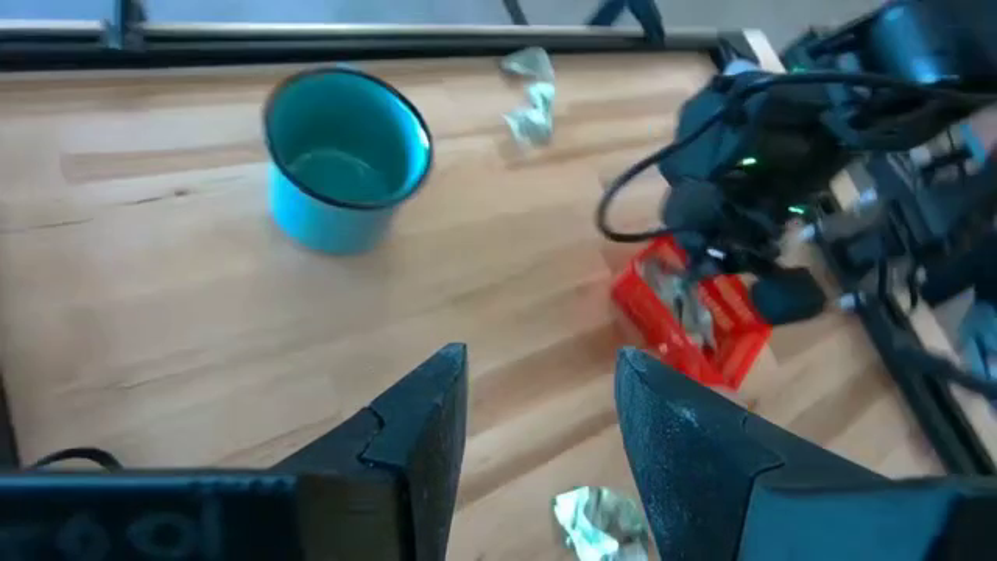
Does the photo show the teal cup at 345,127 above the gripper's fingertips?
Yes.
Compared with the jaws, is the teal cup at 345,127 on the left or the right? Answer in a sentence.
The teal cup at 345,127 is positioned to the gripper's left.
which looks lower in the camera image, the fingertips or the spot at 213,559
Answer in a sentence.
The spot at 213,559 is lower in the camera image.
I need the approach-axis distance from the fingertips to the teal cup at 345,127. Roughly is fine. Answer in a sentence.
Projected onto the approach axis, the distance from the fingertips to the teal cup at 345,127 comes to 0.32 m.
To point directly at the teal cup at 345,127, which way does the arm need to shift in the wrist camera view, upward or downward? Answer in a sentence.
To point right at the teal cup at 345,127, the image-frame shift for the gripper is up.
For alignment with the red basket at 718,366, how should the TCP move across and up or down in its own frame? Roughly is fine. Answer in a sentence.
The in-plane displacement from the gripper axis to the red basket at 718,366 amounts to 0.21 m to the right and 0.19 m down.
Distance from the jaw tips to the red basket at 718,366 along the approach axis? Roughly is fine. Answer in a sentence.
The remaining forward travel before the fingers are even with the red basket at 718,366 is 0.35 m.
